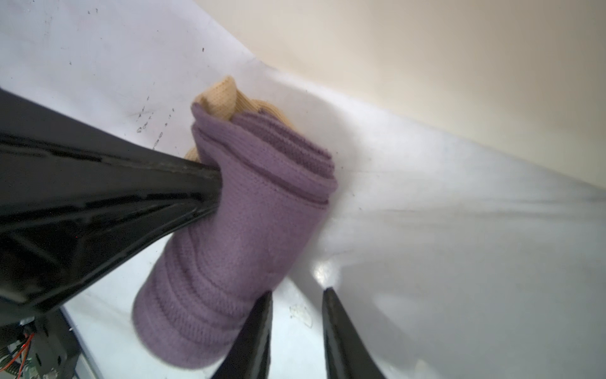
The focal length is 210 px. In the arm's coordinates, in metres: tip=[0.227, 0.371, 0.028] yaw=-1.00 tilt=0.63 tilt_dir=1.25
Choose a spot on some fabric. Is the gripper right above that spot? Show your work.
Fabric: at (226, 259)
Where the gripper would land: (306, 286)
Error right in the picture ≈ -0.017 m
Error up in the picture ≈ 0.022 m
Picture right, in the arm's axes = (cos(yaw), sin(yaw)) = (cos(-1.00), sin(-1.00)) = (0.540, -0.841)
Picture up, in the arm's axes = (-sin(yaw), cos(yaw)) = (0.841, 0.540)
Move = error right * picture right + error up * picture up = -0.017 * (0.540, -0.841) + 0.022 * (0.841, 0.540) = (0.009, 0.026) m
Target = tip + move = (0.227, 0.371) + (0.009, 0.026) = (0.236, 0.397) m
Distance to move = sqrt(0.009^2 + 0.026^2) = 0.028 m
Lined up (within 0.02 m)? 0.028 >= 0.02, so no
